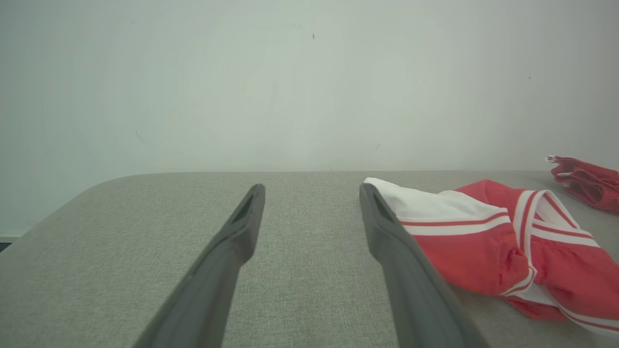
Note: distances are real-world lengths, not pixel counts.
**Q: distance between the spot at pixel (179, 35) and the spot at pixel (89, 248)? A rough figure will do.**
17 in

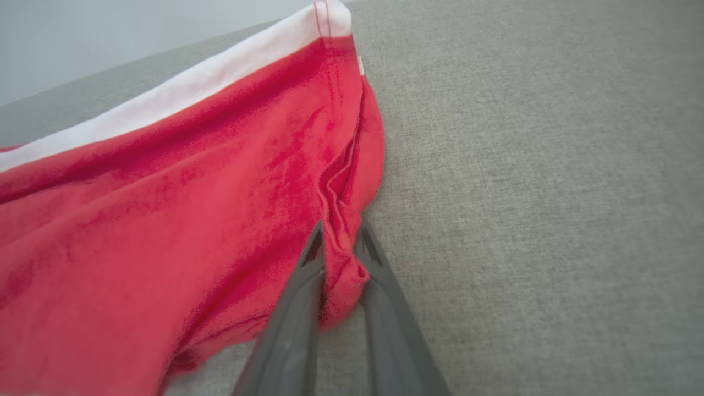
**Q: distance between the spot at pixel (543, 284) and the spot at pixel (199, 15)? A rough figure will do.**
20 in

